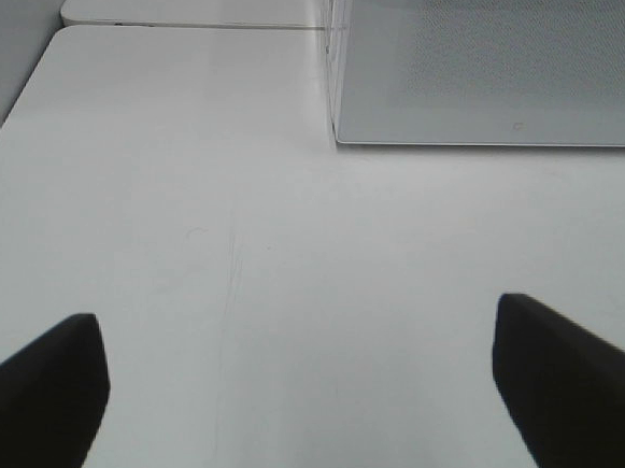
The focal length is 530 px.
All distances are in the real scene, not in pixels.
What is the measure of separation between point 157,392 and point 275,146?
268 mm

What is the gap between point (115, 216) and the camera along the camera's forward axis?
0.47 m

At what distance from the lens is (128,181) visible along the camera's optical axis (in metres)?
0.50

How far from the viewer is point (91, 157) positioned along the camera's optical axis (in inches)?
20.28

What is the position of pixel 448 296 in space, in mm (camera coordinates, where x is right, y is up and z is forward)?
(108, -50, 431)

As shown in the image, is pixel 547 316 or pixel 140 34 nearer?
pixel 547 316

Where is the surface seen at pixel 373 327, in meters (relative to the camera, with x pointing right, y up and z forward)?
(0.047, -0.071, 0.409)

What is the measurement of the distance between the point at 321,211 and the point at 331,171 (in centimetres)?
5.5

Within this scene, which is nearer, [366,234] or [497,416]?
[497,416]

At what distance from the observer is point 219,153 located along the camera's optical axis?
528 millimetres

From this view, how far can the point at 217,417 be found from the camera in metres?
0.36

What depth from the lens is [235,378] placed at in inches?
14.88

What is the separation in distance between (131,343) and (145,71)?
0.35 meters

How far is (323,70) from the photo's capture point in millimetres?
628

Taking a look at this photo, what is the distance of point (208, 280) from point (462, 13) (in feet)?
0.96

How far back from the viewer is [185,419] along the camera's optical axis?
0.36 metres

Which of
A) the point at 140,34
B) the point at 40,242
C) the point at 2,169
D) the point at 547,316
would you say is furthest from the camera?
the point at 140,34

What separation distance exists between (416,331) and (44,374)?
342 mm

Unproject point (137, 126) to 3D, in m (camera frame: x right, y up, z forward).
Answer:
(-0.183, 0.113, 0.549)

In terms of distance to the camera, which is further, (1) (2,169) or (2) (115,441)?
(1) (2,169)

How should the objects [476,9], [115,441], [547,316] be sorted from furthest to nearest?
[476,9]
[115,441]
[547,316]

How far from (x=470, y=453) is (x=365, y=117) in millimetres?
292

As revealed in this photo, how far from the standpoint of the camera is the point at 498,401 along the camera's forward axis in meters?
0.38
